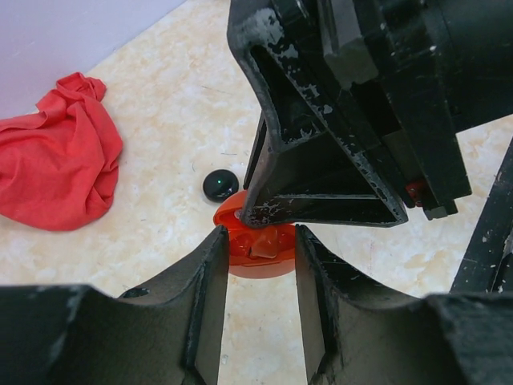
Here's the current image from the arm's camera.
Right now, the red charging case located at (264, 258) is 19 mm from the gripper tips.
